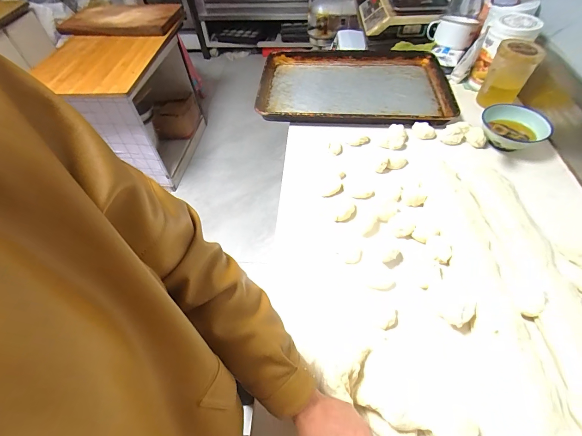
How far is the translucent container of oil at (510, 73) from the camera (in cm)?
83.8
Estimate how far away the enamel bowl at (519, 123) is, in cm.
77.4
